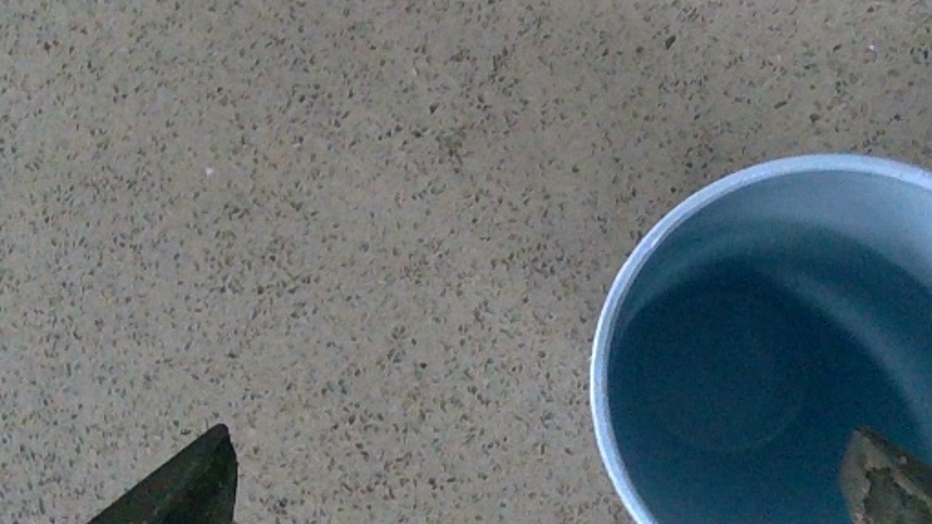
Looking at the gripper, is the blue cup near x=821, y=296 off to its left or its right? Right.
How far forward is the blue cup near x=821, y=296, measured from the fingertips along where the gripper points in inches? 4 inches.
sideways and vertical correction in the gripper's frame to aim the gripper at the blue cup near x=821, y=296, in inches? 4 inches right; 1 inch down.
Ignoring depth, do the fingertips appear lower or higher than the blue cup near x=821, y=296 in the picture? The fingertips are lower in the picture.
